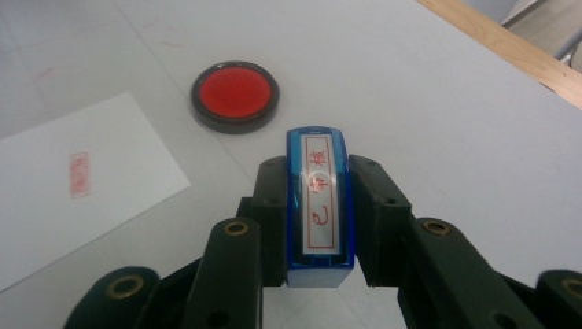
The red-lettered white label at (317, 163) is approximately 10 mm in width.
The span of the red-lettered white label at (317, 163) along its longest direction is 36 mm.
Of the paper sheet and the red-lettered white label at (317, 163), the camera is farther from the paper sheet.
